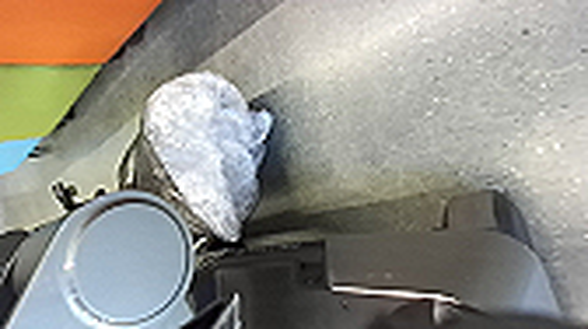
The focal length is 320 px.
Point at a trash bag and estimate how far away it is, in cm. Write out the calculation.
Location: (194, 155)
Edge pixels: (141, 127), (254, 173)
Span in the image = √((254 − 141)² + (173 − 127)²) = 122 px
Real span ≈ 20.0 cm
Depth = focal length × real span ÷ span in the image = 320 × 20.0 ÷ 122 = 52.5 cm
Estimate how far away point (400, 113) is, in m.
0.51
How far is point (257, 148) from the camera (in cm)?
59.2
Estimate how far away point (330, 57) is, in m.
0.56
